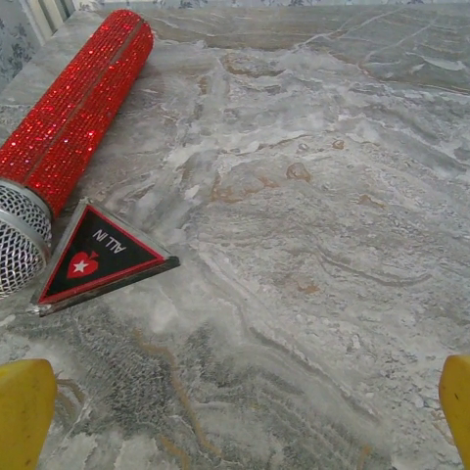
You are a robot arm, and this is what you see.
| distance from fingertips to the red glittery tube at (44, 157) (centimeters) | 16 |
